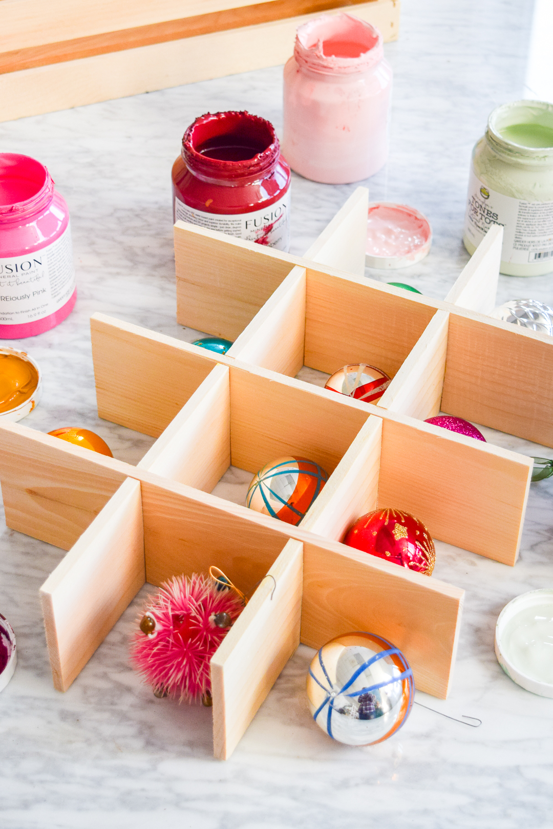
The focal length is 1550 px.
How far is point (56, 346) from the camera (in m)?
1.02
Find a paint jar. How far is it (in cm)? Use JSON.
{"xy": [336, 100], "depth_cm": 109.1}
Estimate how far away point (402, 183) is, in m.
1.17
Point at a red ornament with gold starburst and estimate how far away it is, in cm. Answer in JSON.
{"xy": [394, 539], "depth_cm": 82.6}
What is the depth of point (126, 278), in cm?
107.3
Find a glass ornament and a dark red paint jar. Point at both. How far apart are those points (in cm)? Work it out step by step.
Glass ornament: at (360, 689), depth ≈ 76.9 cm
Dark red paint jar: at (234, 178), depth ≈ 98.6 cm
Difference in the image plane ≈ 29.5 cm
Depth difference = 98.6 − 76.9 = 21.7 cm
Distance = √(difference in the image plane² + depth difference²) = √(29.5² + 21.7²) = 36.6 cm
